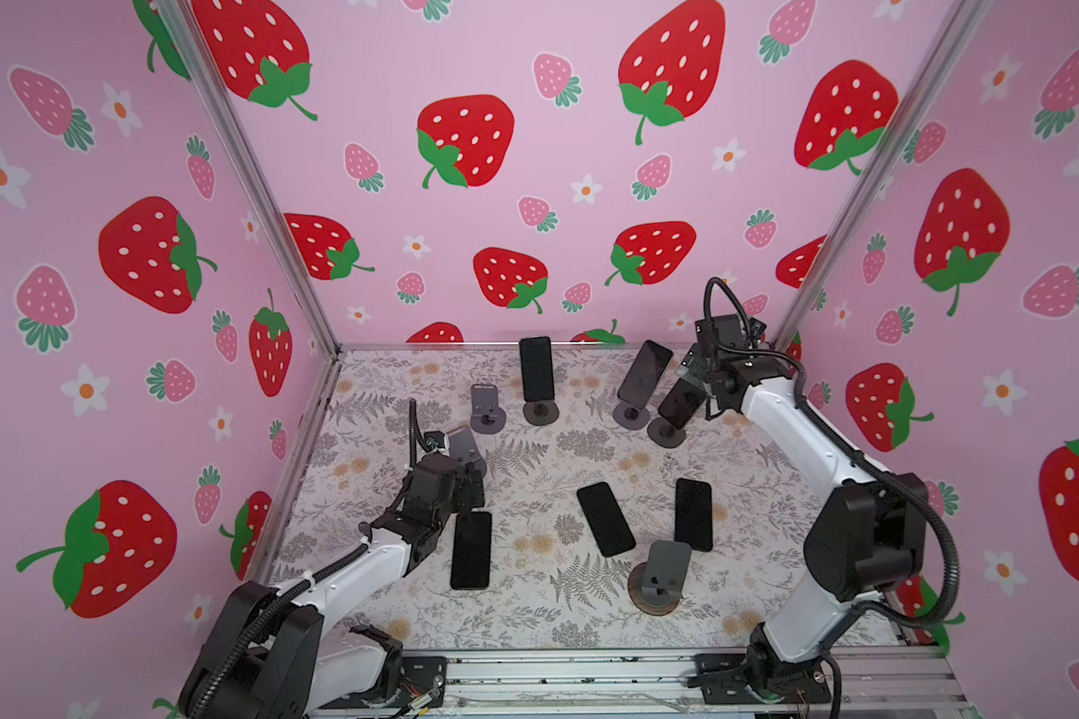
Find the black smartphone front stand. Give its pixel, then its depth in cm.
(611, 532), 90.4 cm
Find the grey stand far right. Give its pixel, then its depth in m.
(661, 430), 1.070 m
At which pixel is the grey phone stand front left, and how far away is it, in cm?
(463, 441), 95.1 cm
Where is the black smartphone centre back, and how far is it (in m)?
(536, 357), 1.016 m
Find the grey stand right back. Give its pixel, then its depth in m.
(625, 414), 1.100 m
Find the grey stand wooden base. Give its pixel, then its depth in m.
(656, 586), 0.794 m
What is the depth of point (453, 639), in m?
0.80
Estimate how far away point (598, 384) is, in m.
1.16
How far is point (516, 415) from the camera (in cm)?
109.8
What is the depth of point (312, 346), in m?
1.19
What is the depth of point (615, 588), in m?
0.85
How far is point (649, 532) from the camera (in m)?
0.92
